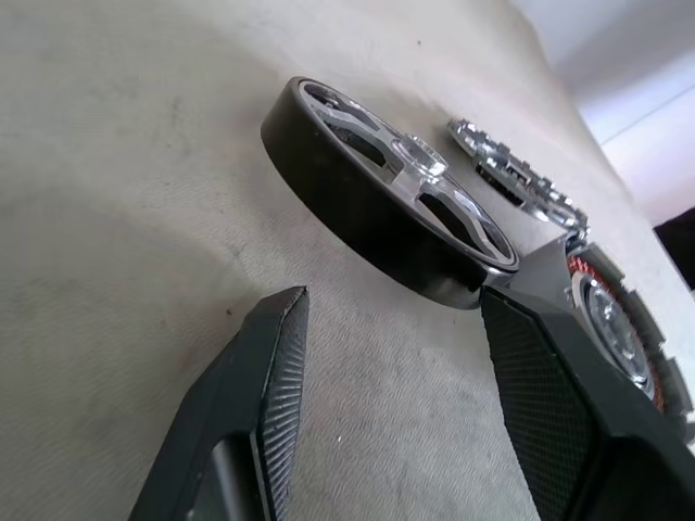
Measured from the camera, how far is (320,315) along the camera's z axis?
0.111 meters

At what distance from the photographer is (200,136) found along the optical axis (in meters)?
0.118

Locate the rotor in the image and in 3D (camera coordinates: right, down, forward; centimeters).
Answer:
(386, 205), at (0.9, -1.3, 9.5)

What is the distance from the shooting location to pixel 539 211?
0.204 meters

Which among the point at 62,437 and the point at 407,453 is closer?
the point at 62,437

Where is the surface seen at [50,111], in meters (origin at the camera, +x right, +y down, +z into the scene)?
(-0.065, -0.033, 0.093)

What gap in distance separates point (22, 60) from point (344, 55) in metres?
0.140

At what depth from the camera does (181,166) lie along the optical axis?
0.356 ft

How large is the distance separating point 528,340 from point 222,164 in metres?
0.089

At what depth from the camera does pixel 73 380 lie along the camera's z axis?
0.070m

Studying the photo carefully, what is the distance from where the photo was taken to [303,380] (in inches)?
3.93

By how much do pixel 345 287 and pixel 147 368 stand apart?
0.058 meters

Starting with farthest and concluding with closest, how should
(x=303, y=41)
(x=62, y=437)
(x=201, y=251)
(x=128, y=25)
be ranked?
(x=303, y=41) > (x=128, y=25) > (x=201, y=251) > (x=62, y=437)

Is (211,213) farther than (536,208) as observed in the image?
No

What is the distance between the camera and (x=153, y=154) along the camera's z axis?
10.5 cm

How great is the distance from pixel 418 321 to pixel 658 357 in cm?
13.4

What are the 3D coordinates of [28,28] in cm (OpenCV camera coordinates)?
(-7.6, -5.6, 10.1)

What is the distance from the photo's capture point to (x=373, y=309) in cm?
12.5
